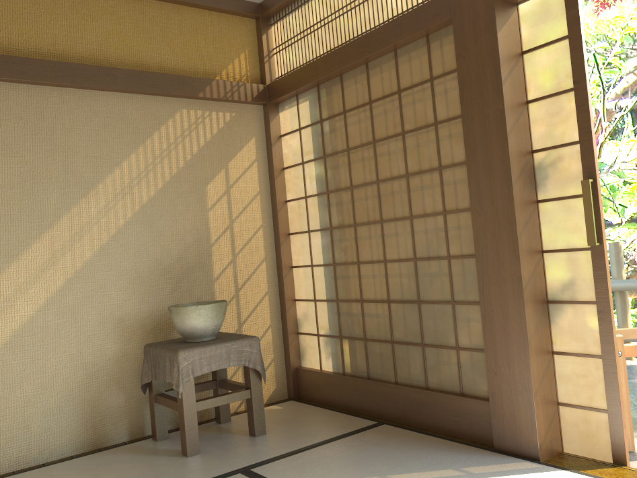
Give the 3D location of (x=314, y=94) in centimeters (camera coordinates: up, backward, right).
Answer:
(102, -419, -3)

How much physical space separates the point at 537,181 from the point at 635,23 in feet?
20.8

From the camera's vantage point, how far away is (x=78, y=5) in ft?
12.4

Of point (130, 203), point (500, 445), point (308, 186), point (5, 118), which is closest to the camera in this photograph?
point (500, 445)

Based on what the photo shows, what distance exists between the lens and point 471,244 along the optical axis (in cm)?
318

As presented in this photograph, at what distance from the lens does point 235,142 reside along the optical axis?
14.4 feet

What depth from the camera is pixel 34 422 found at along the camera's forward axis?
345 centimetres

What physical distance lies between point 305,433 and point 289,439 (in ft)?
0.42

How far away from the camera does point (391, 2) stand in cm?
354

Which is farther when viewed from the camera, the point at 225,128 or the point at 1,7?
the point at 225,128

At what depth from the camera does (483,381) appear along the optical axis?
317 cm

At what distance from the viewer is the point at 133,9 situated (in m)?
3.98

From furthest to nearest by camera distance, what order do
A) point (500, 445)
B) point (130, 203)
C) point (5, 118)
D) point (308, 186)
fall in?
point (308, 186) → point (130, 203) → point (5, 118) → point (500, 445)

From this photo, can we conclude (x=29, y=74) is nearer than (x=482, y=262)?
No

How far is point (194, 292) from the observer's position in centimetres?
411

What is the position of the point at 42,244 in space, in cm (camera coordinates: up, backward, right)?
(-3, -354, -164)

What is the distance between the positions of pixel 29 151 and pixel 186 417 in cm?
181

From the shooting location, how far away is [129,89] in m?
3.86

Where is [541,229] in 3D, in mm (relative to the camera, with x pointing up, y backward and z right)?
(49, -2970, 1107)

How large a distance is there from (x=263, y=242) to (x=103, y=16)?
73.8 inches

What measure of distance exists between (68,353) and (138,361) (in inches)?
17.1

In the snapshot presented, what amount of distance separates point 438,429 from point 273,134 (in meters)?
2.40

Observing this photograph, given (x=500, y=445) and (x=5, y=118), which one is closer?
(x=500, y=445)
